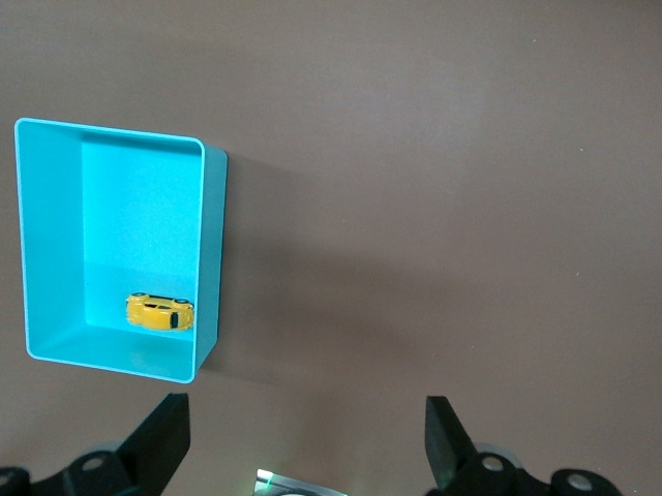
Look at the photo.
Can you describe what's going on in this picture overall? A bright blue rectangular container sits on a plain brownish-grey surface, with a small yellow toy car inside it. Two black gripper fingers reach in from the bottom edge, and part of a shiny object shows between them.
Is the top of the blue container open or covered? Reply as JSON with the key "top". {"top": "open"}
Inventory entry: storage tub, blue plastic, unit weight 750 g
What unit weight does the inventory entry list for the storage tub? The entry lists a unit weight of 750 g.
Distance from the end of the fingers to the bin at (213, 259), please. The gap from the gripper tips to the bin at (213, 259) is around 0.433 metres.
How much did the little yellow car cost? The photo doesn't show a price, so I can't tell what it cost.
